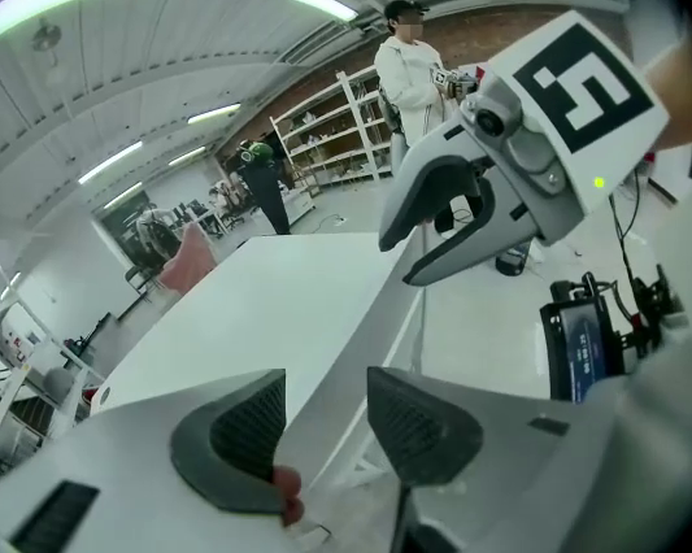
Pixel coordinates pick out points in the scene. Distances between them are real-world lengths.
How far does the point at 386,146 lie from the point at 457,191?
150.52 inches

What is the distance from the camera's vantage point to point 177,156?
149.81 inches

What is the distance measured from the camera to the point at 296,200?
300.3 centimetres

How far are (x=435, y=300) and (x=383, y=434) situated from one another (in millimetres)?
1215

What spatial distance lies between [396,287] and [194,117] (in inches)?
189.24

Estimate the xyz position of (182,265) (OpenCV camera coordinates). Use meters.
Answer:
(-1.810, -0.114, 1.738)

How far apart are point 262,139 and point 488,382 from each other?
6.010m

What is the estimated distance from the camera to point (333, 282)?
1.166 ft

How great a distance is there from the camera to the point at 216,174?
16.678 ft

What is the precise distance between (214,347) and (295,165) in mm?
4910

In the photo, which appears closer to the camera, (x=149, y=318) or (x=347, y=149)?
(x=149, y=318)

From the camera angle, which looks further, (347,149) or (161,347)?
(347,149)

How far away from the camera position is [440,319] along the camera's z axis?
1.071 meters

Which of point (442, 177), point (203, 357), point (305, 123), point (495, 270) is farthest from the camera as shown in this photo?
point (305, 123)

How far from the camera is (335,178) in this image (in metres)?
3.942

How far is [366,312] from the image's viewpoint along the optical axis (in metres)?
0.280

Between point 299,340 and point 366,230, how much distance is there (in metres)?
1.972

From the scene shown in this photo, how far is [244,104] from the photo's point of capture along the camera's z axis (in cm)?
347.2

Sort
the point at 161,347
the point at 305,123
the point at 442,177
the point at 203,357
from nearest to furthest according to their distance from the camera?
the point at 442,177 → the point at 203,357 → the point at 161,347 → the point at 305,123

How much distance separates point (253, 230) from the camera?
360.5cm

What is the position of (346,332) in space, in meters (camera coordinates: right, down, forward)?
(0.001, 0.077, 0.262)

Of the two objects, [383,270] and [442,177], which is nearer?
[442,177]

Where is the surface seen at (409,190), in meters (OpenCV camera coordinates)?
(0.049, -0.065, 0.140)
